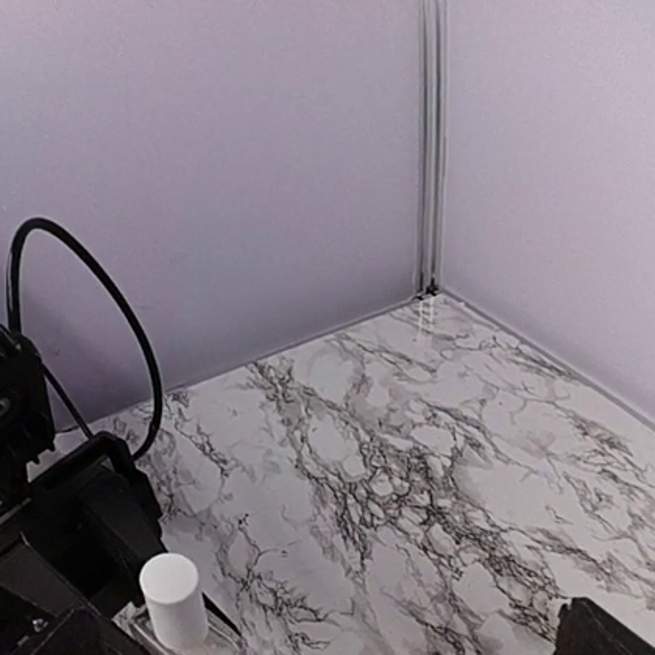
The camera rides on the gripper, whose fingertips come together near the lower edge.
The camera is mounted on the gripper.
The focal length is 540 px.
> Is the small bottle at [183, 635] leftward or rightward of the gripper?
Left, as far as I can tell.
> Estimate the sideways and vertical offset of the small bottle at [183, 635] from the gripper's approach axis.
It's 0.040 m left and 0.038 m down.
